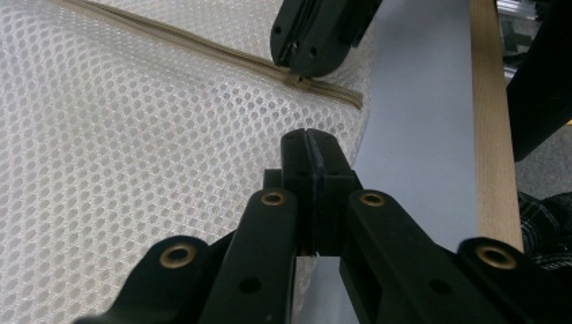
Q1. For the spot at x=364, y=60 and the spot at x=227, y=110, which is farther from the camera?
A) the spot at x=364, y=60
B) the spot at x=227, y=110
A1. A

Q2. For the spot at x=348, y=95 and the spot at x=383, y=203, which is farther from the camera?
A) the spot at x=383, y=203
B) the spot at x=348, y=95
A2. B

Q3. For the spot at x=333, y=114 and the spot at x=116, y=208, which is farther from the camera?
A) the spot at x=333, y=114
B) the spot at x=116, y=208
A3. A

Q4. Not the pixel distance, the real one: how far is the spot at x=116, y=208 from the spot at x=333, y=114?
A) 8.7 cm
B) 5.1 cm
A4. A

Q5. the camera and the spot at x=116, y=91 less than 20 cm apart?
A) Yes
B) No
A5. A

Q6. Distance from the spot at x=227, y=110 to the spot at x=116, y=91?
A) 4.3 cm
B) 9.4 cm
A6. A

